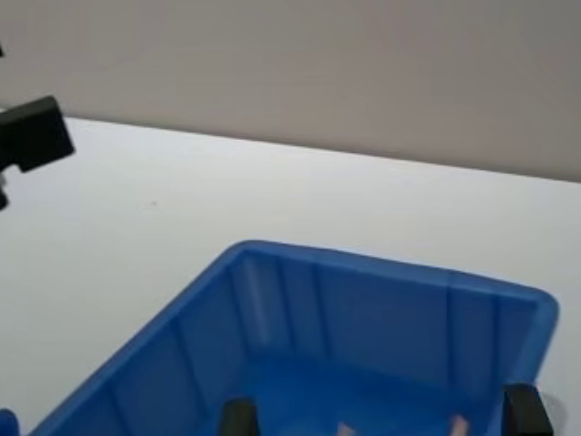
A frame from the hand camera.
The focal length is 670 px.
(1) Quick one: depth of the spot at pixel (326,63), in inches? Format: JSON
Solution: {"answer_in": 24.2}
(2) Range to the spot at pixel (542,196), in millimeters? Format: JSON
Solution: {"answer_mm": 510}
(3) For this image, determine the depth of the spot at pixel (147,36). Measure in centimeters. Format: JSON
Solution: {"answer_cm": 71.3}
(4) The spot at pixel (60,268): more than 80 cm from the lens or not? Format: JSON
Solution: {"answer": false}
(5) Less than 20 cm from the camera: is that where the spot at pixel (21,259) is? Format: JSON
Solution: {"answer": false}
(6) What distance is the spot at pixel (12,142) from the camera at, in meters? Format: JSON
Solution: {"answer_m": 0.212}
